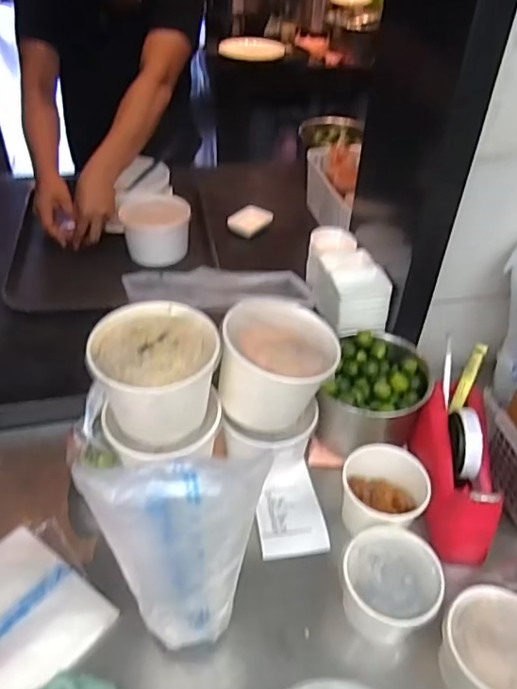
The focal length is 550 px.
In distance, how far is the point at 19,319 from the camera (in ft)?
2.77

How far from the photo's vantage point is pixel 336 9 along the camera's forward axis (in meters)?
1.99

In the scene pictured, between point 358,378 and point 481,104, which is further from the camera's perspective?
point 358,378

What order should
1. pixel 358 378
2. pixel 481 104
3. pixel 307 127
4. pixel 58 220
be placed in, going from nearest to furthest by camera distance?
pixel 481 104
pixel 358 378
pixel 58 220
pixel 307 127

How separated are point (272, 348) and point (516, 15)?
412 millimetres

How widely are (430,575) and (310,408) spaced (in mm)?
234

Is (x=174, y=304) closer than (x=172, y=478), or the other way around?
(x=172, y=478)

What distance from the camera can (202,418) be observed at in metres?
0.64

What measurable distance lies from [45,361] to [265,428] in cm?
37.2

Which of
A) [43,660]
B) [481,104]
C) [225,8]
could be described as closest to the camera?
[43,660]

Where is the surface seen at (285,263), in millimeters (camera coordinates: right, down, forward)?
(53, -159, 1083)

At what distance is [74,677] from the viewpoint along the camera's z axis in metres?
0.51

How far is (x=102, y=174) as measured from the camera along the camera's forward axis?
3.150ft

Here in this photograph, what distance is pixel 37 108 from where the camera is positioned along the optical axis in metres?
1.07

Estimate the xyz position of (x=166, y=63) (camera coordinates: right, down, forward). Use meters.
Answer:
(-0.174, -0.532, 1.043)

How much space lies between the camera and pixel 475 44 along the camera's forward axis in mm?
548

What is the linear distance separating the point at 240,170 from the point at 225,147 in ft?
2.85

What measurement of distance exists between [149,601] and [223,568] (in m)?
0.07

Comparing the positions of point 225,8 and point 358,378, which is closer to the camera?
point 358,378

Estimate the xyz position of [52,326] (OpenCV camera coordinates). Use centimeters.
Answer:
(-31.8, -2.8, 85.1)

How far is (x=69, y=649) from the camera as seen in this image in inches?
21.13

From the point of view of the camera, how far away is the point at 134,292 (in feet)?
2.15

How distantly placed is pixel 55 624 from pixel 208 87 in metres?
2.04
